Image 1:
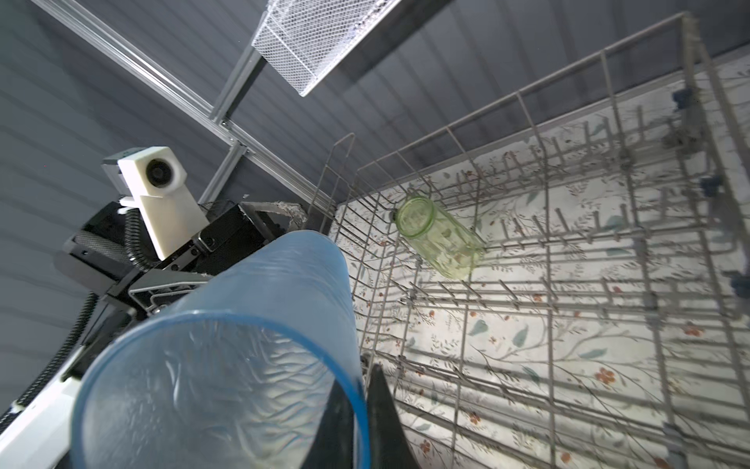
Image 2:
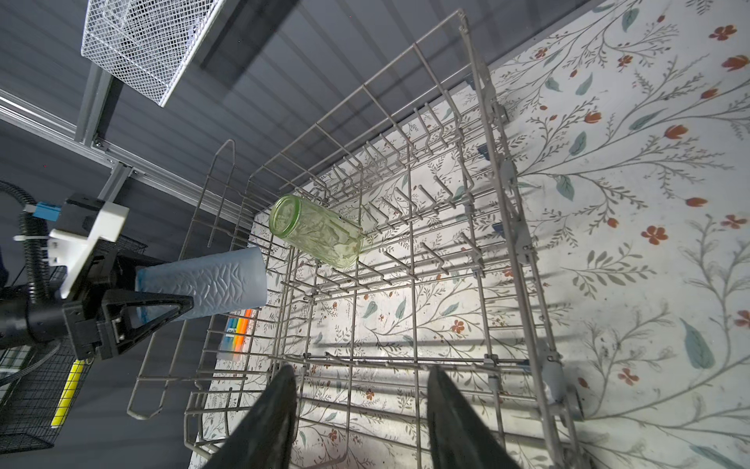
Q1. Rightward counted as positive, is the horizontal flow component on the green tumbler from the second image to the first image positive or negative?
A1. Positive

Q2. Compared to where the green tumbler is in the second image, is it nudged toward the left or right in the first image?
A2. Right

